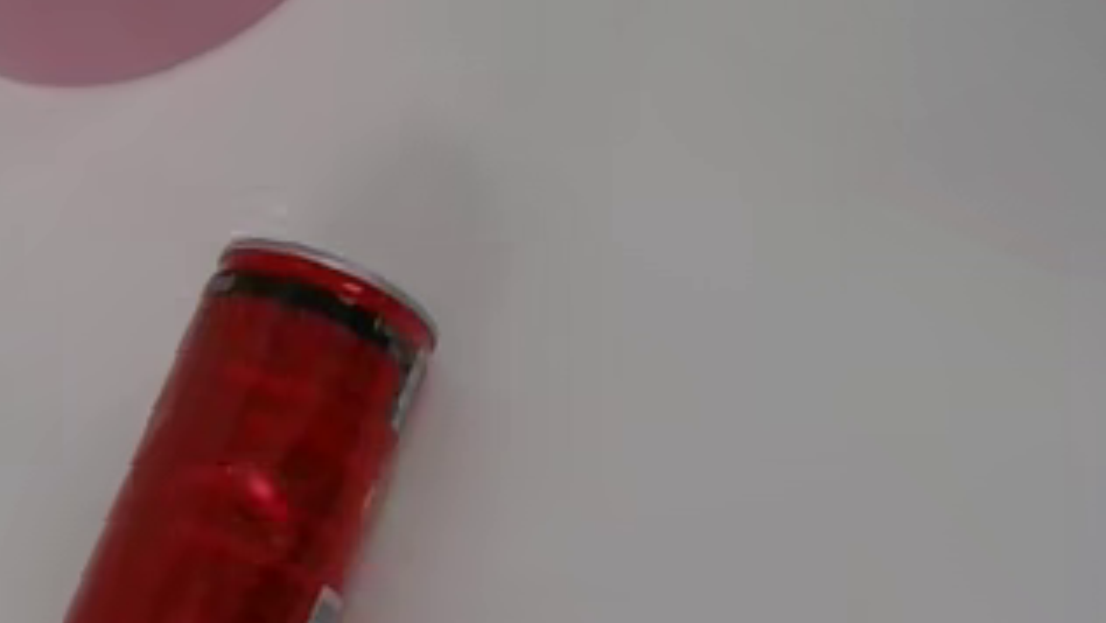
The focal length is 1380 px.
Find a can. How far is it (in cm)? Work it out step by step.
Position in the image: (243, 502)
Edge pixels: (134, 452), (363, 549)
Span in the image = sqrt((363 - 134)**2 + (549 - 452)**2) = 249 px
Actual span ~ 5.2 cm
Distance = focal length * actual span / span in the image = 1380 * 5.2 / 249 = 28.8 cm
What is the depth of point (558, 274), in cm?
32.9
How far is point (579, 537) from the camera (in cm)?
30.3
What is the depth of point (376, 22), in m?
0.369
